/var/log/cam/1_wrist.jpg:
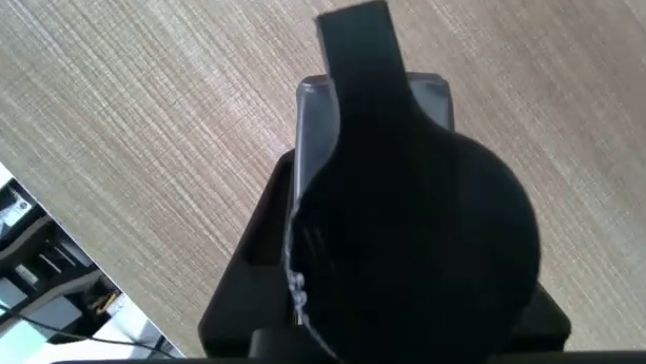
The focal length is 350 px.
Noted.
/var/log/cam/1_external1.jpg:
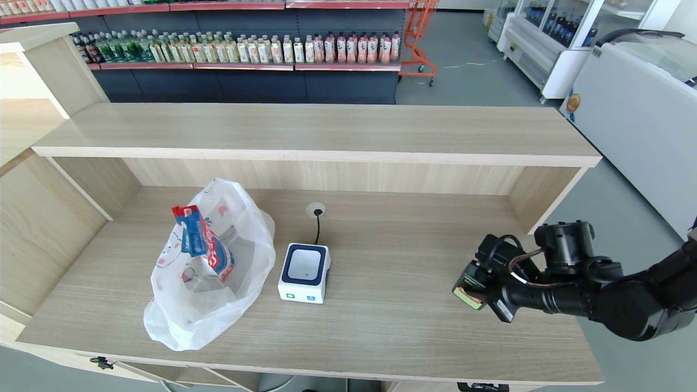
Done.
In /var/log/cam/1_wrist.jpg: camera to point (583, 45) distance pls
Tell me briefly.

From where the picture was taken, point (583, 45) is about 19.9 centimetres away.

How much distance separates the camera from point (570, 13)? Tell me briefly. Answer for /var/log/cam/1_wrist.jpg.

Along the camera's viewing axis, point (570, 13) is 19.8 centimetres out.

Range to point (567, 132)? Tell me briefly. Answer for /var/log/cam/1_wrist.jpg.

In camera coordinates, point (567, 132) has a depth of 19.5 centimetres.

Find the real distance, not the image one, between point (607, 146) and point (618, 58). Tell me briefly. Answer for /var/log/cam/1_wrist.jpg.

The segment joining point (607, 146) and point (618, 58) has a length of 5.3 centimetres.

